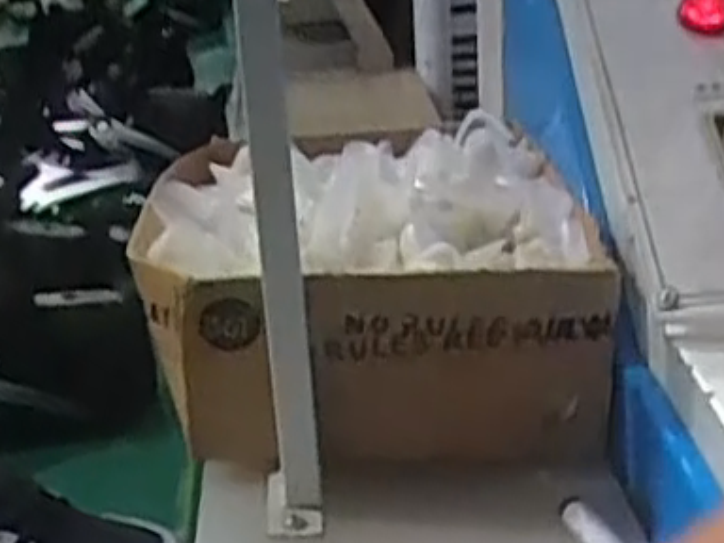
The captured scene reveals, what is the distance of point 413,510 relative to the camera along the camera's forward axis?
0.683 metres

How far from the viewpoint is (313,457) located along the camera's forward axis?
2.187ft

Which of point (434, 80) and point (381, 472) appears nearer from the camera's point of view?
point (381, 472)

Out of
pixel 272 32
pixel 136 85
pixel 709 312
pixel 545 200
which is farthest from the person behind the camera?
pixel 136 85

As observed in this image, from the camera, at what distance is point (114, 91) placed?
5.031 feet

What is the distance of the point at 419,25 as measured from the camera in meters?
1.683

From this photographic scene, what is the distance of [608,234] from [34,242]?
1.620ft

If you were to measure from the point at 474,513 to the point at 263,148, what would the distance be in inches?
9.53

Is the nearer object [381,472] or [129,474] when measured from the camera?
[381,472]

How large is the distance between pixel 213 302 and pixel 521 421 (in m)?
0.185

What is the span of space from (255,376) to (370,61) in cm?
102.2

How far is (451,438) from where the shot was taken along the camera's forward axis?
68.5cm

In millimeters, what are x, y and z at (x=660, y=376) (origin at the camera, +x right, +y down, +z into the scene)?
(158, 55, 636)

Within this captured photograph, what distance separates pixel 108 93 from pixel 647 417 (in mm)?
1069

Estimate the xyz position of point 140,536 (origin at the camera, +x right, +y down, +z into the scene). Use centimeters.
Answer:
(-12.6, 15.0, 66.8)

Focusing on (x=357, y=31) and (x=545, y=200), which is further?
(x=357, y=31)

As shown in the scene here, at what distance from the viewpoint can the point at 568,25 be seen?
0.873 metres

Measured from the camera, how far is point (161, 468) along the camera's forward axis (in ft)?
2.764

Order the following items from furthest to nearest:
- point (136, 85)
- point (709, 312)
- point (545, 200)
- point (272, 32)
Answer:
point (136, 85) > point (545, 200) > point (709, 312) > point (272, 32)

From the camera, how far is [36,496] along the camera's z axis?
67.0 centimetres

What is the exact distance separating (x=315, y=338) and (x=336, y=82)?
101.3cm

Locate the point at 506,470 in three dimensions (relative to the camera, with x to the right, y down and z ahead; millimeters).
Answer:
(82, 114, 684)

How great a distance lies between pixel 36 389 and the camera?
841 millimetres
